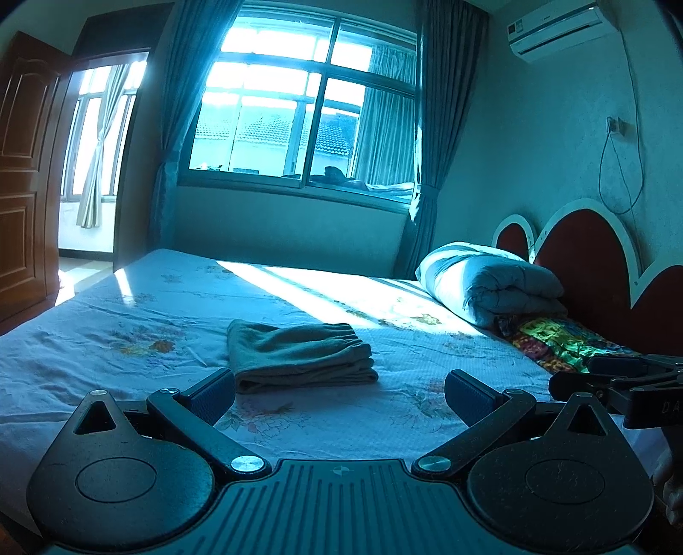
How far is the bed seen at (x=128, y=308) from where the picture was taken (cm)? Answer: 75.1
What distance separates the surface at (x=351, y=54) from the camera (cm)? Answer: 192.2
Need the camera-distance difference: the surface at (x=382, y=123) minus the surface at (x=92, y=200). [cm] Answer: -53.5
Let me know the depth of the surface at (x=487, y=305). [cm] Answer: 110.5
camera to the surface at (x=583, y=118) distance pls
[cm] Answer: 107.5
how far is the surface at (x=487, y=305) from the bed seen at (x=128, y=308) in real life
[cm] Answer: 119.3
